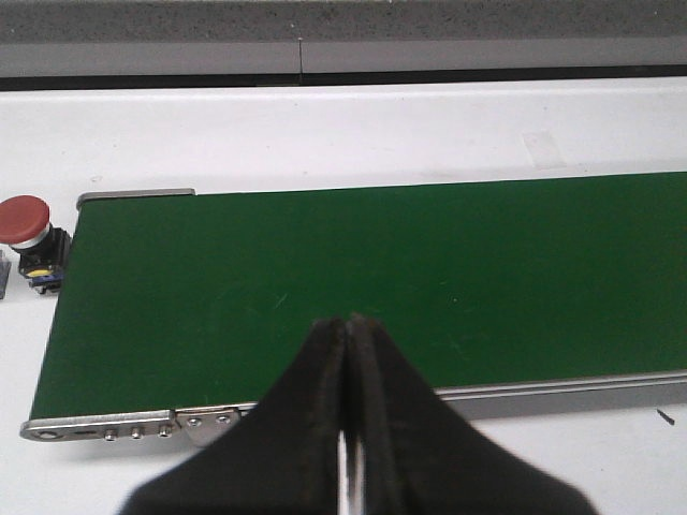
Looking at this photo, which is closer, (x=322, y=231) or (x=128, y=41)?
(x=322, y=231)

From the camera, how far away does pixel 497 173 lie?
47.8cm

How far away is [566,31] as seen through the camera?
50.8 cm

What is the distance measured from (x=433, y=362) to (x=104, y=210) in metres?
0.24

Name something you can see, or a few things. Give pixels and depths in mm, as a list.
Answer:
- green conveyor belt [376,279]: 335 mm

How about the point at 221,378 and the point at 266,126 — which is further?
the point at 266,126

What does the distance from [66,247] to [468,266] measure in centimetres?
28.2

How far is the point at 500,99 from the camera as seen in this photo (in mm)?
534

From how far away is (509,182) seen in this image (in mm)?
384

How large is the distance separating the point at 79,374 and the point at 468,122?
1.290 ft

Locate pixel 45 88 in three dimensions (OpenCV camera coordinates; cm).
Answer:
(-29.2, -14.2, 52.0)

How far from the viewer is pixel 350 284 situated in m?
0.33

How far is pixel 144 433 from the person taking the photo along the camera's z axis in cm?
28.7

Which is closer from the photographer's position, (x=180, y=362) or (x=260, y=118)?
(x=180, y=362)

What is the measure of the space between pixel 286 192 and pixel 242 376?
13.4 cm

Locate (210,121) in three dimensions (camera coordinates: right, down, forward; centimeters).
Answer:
(-12.7, -10.6, 50.2)

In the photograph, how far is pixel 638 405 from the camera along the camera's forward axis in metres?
0.36

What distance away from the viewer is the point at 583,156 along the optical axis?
0.49m
